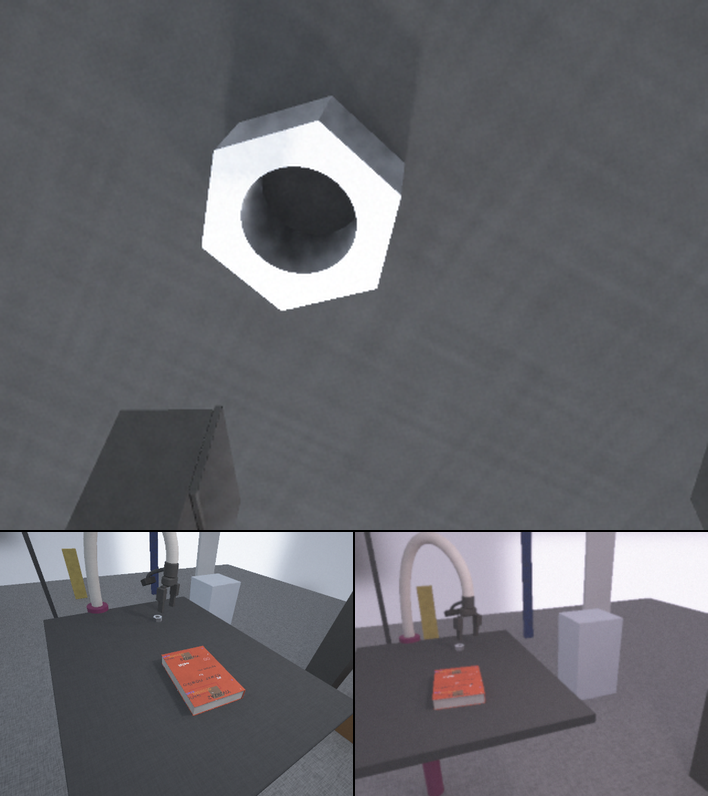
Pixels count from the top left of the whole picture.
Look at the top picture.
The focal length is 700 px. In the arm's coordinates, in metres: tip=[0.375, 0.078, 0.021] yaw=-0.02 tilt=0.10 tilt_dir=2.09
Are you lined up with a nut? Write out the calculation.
Nut: pixel (282, 247)
Spot straight below the gripper: (457, 295)
Offset right in the picture ≈ -0.034 m
Offset up in the picture ≈ 0.014 m
Picture right, in the arm's axes = (cos(yaw), sin(yaw)) = (cos(-0.02), sin(-0.02)) = (1.000, -0.020)
Picture up, in the arm's axes = (-sin(yaw), cos(yaw)) = (0.020, 1.000)
Move = offset right × picture right + offset up × picture up = -0.034 × (1.000, -0.020) + 0.014 × (0.020, 1.000) = (-0.034, 0.015) m
Target = tip + move = (0.375, 0.078) + (-0.034, 0.015) = (0.341, 0.093) m
Distance to move = √((-0.034)² + 0.015²) = 0.037 m
Lined up (within 0.02 m)? 0.037 ≥ 0.02, so no
